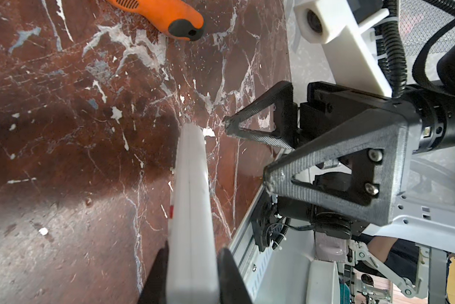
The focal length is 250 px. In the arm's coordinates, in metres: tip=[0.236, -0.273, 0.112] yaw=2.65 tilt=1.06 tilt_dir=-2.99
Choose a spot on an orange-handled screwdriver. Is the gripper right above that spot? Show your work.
Orange-handled screwdriver: at (166, 11)
Going straight down, the gripper lands at: (54, 219)
Gap right in the image ≈ 0.067 m
Gap up in the image ≈ 0.140 m
Image right, in the arm's axes = (cos(yaw), sin(yaw)) = (cos(2.65), sin(2.65)) = (-0.882, 0.472)
Image up, in the arm's axes = (-sin(yaw), cos(yaw)) = (-0.472, -0.882)
Move = gap right × image right + gap up × image up = 0.067 × (-0.882, 0.472) + 0.140 × (-0.472, -0.882) = (-0.125, -0.092) m
New position = tip + move = (0.236, -0.273) + (-0.125, -0.092) = (0.111, -0.365) m
Length of the move = √((-0.125)² + (-0.092)²) = 0.155 m
Lined up (within 0.02 m)? 0.155 ≥ 0.02, so no
